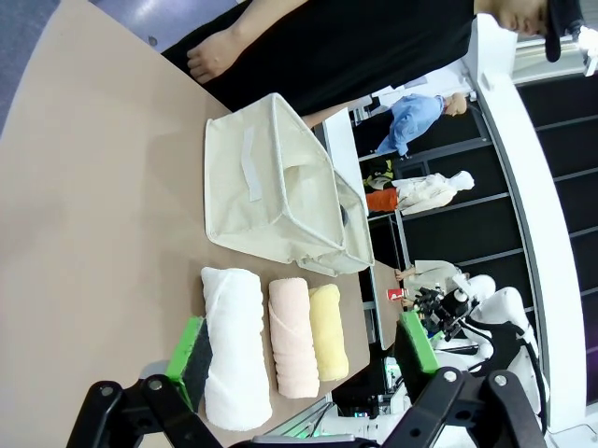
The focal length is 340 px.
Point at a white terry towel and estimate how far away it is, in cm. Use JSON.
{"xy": [237, 386], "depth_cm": 36.7}
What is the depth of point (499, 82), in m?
3.69
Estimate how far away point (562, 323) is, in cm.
285.0
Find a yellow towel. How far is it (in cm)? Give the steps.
Position in the image: (324, 313)
Opposite edges: (322, 286), (334, 380)
Apparent span = sqrt((334 - 322)^2 + (380 - 286)^2) = 95 px
True span: about 20.6 cm
Distance from the camera = focal length * true span / apparent span = 340 * 20.6 / 95 = 73.7 cm
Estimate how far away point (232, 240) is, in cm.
50.9
